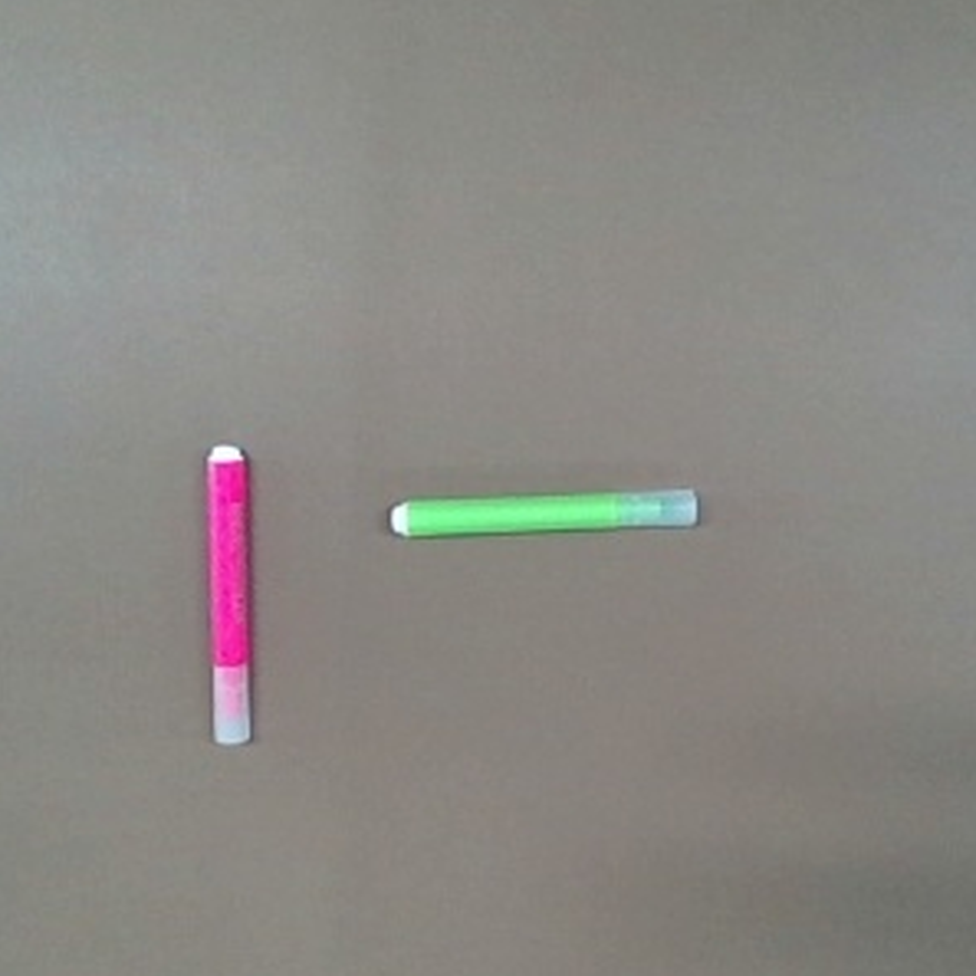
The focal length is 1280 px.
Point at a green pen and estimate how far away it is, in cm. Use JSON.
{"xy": [649, 507], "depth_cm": 56.2}
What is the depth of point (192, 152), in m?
0.547
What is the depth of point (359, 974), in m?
0.596
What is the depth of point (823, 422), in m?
0.558
